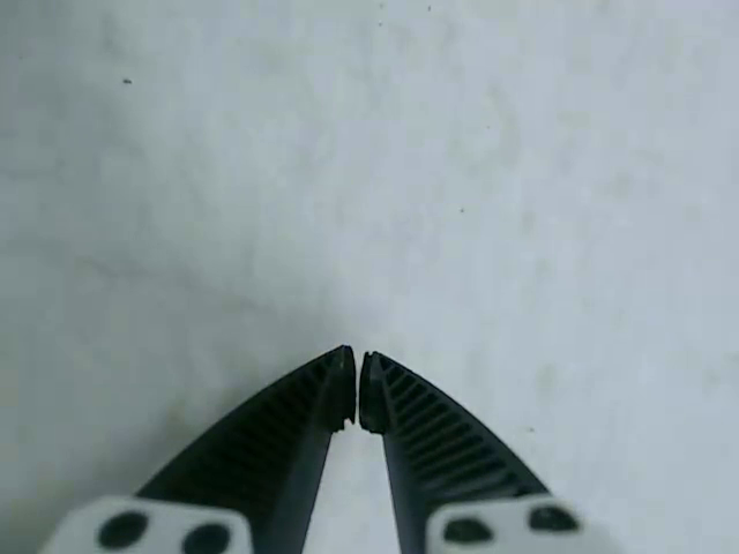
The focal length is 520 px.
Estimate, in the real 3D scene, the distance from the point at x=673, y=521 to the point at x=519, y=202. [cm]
Straight line: 11.3 centimetres.
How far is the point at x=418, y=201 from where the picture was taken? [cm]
Looks like 15.7 centimetres.
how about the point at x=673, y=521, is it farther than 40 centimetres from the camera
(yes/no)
no
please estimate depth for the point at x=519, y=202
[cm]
The point at x=519, y=202 sits about 16.2 centimetres away.
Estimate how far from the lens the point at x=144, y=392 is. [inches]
Approximately 5.7 inches.
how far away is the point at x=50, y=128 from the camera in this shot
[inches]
5.6 inches.
